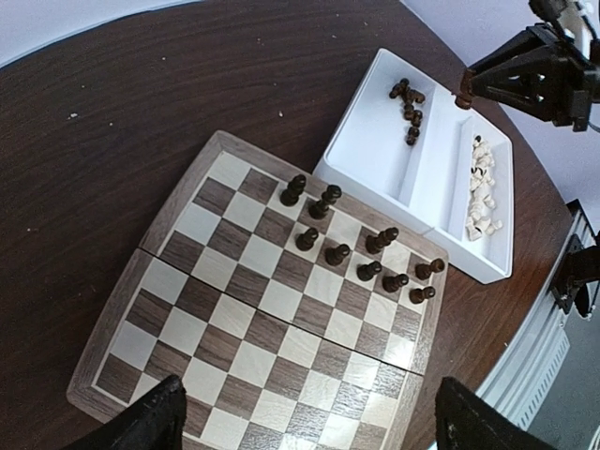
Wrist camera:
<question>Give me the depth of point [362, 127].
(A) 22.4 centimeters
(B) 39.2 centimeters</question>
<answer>(B)</answer>
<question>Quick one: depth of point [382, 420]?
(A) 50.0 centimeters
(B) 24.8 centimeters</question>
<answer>(B)</answer>
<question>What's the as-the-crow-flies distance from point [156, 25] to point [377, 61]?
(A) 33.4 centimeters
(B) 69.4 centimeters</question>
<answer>(A)</answer>
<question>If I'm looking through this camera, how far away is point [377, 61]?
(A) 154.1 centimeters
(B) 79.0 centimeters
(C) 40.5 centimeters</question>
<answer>(C)</answer>
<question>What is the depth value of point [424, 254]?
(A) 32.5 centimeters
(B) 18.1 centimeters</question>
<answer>(A)</answer>
